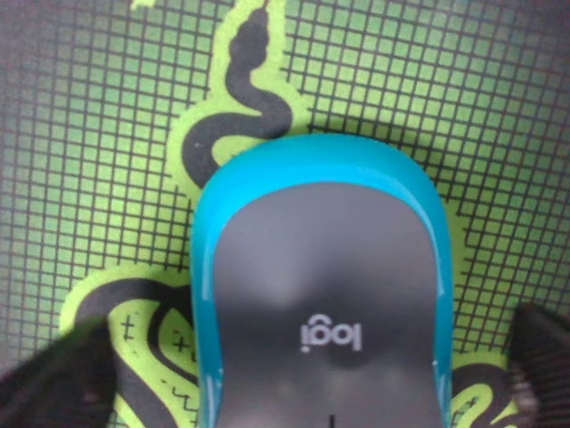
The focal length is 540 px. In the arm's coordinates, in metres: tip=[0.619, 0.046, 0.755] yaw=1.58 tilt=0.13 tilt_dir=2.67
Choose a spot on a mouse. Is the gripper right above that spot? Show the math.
Mouse: pixel (321, 294)
Going straight down, the gripper lands at: (304, 349)
Offset right in the image ≈ 0.001 m
Offset up in the image ≈ 0.022 m
Image right, in the arm's axes = (cos(yaw), sin(yaw)) = (cos(1.58), sin(1.58)) = (-0.009, 1.000)
Image up, in the arm's axes = (-sin(yaw), cos(yaw)) = (-1.000, -0.009)
Move = offset right × image right + offset up × image up = 0.001 × (-0.009, 1.000) + 0.022 × (-1.000, -0.009) = (-0.022, 0.001) m
Target = tip + move = (0.619, 0.046) + (-0.022, 0.001) = (0.597, 0.047) m
Distance to move = √((-0.022)² + 0.001²) = 0.022 m
Lined up (within 0.02 m)? 0.022 ≥ 0.02, so no
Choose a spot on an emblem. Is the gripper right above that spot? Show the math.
Emblem: pixel (249, 98)
Going straight down, the gripper lands at: (304, 349)
Offset right in the image ≈ -0.010 m
Offset up in the image ≈ 0.055 m
Image right, in the arm's axes = (cos(yaw), sin(yaw)) = (cos(1.58), sin(1.58)) = (-0.009, 1.000)
Image up, in the arm's axes = (-sin(yaw), cos(yaw)) = (-1.000, -0.009)
Move = offset right × image right + offset up × image up = -0.010 × (-0.009, 1.000) + 0.055 × (-1.000, -0.009) = (-0.055, -0.010) m
Target = tip + move = (0.619, 0.046) + (-0.055, -0.010) = (0.564, 0.036) m
Distance to move = √((-0.055)² + (-0.010)²) = 0.056 m
Lined up (within 0.02 m)? 0.056 ≥ 0.02, so no
